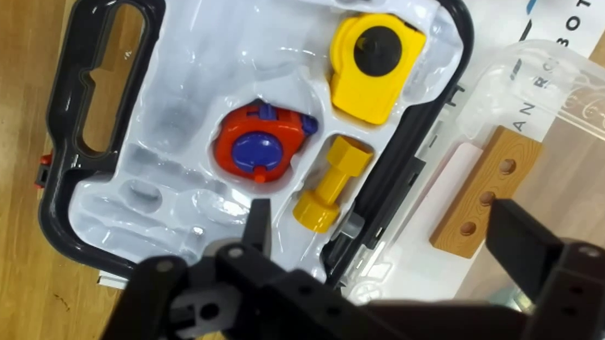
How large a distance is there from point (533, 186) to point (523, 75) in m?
0.18

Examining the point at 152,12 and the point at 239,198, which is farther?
the point at 239,198

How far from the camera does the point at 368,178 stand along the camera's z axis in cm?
27.5

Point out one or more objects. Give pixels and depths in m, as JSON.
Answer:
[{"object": "case", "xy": [191, 76], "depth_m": 0.279}]

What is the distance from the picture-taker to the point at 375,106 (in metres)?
0.25

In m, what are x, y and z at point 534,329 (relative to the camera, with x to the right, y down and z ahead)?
(0.044, 0.031, 0.077)

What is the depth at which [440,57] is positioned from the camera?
0.802 ft

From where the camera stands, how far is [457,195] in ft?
1.06

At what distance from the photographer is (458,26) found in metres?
0.24

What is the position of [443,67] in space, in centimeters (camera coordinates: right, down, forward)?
(8.7, -6.3, 24.5)

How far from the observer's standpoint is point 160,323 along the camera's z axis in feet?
0.29

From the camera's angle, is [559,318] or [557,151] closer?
[559,318]

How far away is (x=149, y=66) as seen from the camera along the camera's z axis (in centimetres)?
25.1

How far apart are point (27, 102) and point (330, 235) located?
1.115 ft

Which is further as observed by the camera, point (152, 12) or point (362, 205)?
point (362, 205)

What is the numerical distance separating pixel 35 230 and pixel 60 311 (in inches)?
4.58

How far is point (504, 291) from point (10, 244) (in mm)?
538

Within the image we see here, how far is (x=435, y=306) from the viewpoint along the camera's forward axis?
0.10 metres
